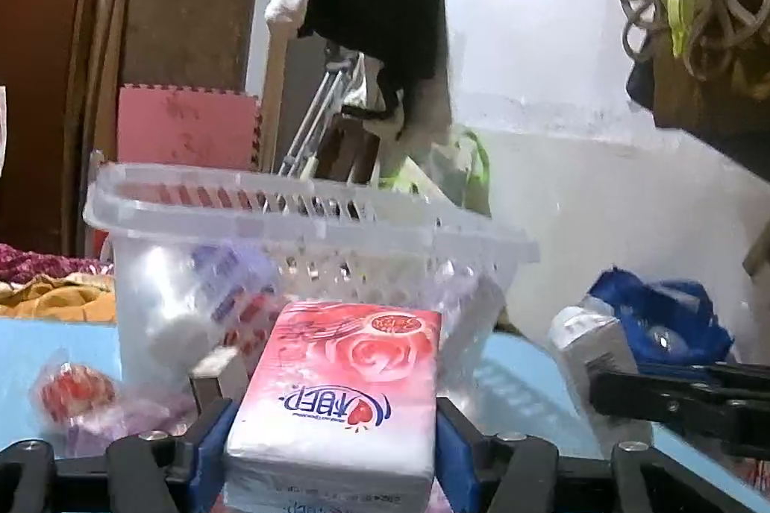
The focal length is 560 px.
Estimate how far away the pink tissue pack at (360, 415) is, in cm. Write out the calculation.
Real size ~ 5.0 cm
Opposite edges: (240, 404), (436, 422)
Size in pixels = sqrt((436 - 240)**2 + (422 - 404)**2) = 197 px
Depth = focal length * real size / size in pixels = 560 * 5.0 / 197 = 14.2 cm
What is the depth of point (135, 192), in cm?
39.9
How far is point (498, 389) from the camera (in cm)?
42.7
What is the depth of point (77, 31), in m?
2.035
